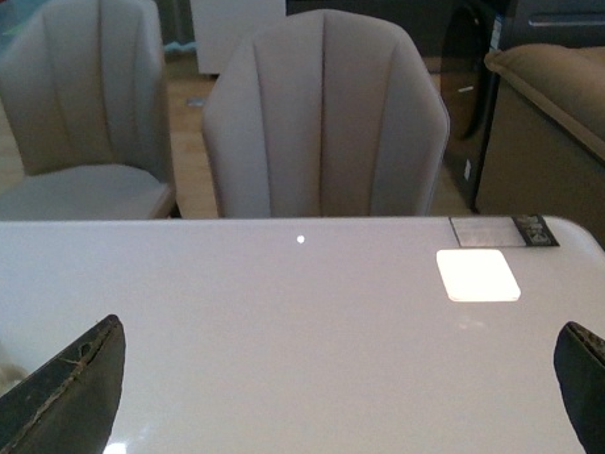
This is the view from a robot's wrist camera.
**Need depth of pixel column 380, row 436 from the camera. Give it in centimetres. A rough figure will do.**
~49 cm

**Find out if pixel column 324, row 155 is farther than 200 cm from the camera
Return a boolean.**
false

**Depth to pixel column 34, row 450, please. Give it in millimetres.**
~71 mm

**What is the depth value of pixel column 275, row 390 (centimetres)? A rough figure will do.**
~53 cm

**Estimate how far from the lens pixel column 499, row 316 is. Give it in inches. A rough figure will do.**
~24 in

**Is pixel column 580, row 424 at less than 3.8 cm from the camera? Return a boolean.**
false

